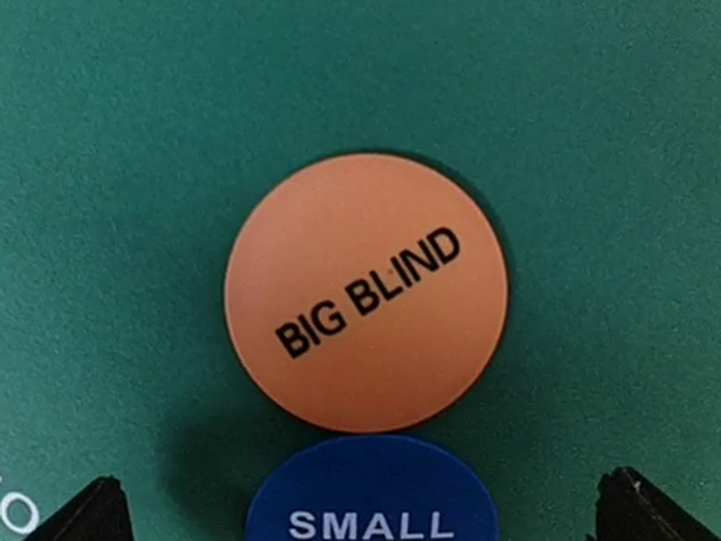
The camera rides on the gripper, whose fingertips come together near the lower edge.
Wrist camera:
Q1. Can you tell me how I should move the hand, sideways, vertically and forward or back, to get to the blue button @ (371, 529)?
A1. right: 0.1cm, then down: 1.1cm, then forward: 0.5cm

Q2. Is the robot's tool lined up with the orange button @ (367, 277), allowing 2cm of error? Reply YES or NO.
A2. NO

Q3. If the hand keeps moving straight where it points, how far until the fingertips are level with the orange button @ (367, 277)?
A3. about 2.6cm

